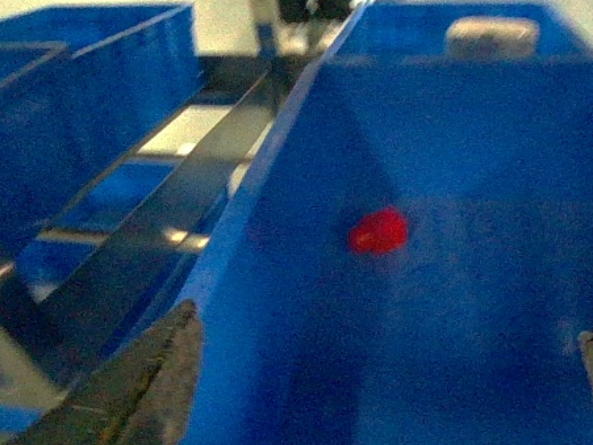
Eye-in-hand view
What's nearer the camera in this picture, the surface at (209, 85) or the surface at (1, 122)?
It looks like the surface at (1, 122) is nearer.
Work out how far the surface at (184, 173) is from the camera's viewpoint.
Depth: 26.6 inches.
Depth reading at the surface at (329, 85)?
The camera is 21.7 inches from the surface at (329, 85).
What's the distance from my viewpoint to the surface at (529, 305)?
The depth is 18.4 inches.
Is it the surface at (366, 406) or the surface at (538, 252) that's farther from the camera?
The surface at (538, 252) is more distant.
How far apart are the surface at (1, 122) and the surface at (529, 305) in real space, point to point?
Roughly 21.5 inches in a straight line.
